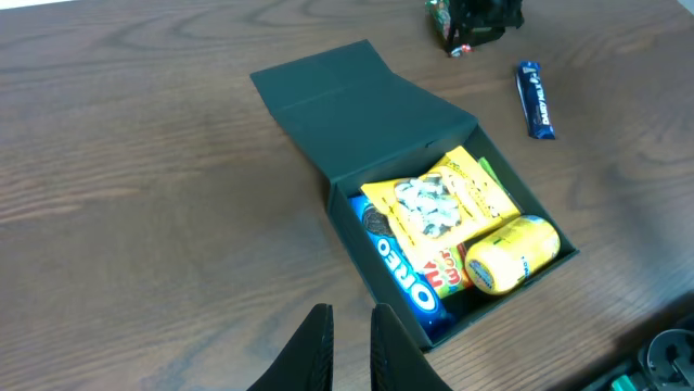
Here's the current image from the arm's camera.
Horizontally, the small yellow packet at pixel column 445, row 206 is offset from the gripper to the right.
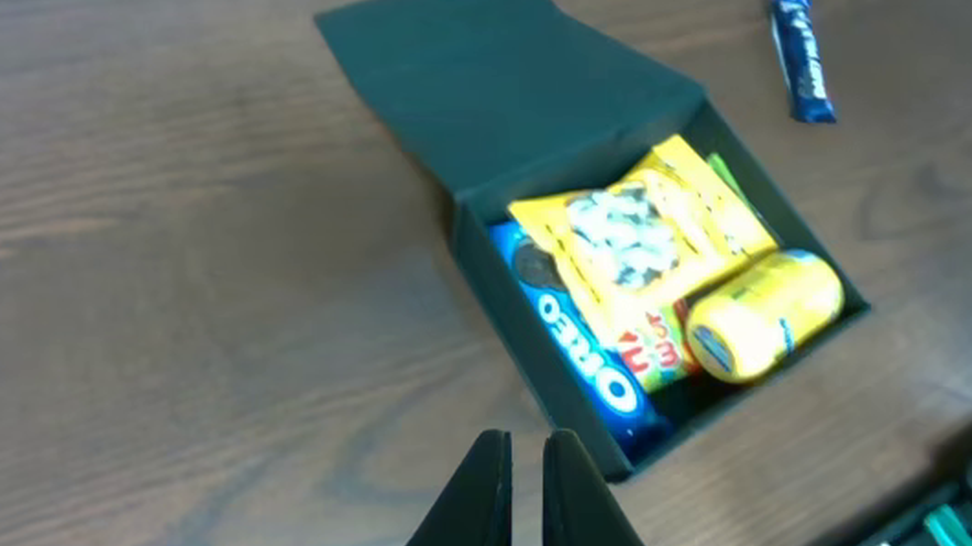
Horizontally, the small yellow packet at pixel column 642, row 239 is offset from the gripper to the right.
